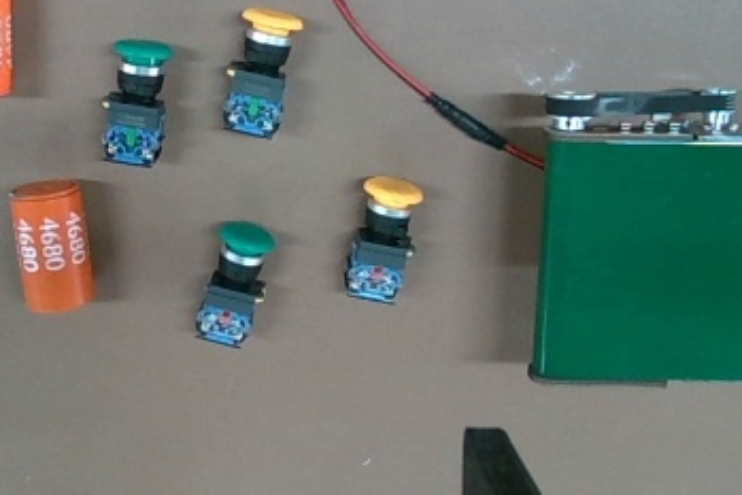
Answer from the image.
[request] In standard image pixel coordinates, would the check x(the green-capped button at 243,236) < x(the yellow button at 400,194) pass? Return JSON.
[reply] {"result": "yes"}
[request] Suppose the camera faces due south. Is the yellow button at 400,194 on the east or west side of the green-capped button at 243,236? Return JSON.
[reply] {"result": "west"}
